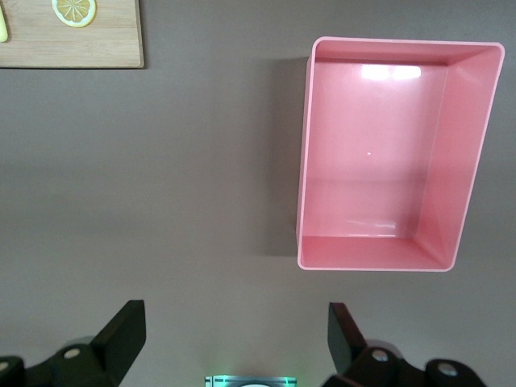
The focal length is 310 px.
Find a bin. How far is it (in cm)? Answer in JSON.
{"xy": [388, 154], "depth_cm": 52.3}
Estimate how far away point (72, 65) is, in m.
0.465
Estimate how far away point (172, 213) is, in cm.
54.9
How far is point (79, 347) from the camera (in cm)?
11.0
